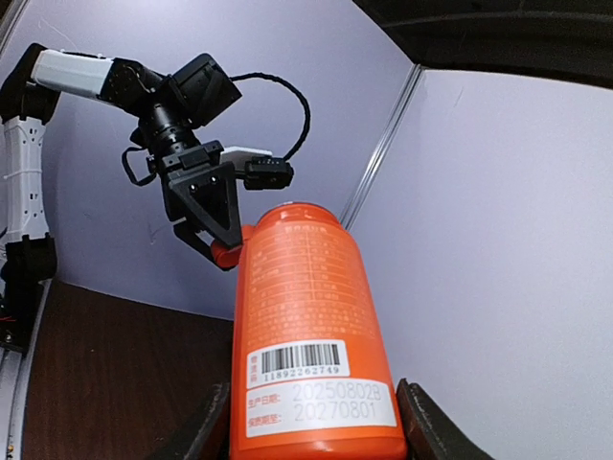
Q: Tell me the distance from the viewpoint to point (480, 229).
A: 688 millimeters
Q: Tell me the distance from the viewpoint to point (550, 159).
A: 594 millimeters
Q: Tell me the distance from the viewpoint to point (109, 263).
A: 659 millimeters
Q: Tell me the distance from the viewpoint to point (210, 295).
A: 844 millimeters
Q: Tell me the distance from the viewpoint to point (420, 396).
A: 80 millimeters
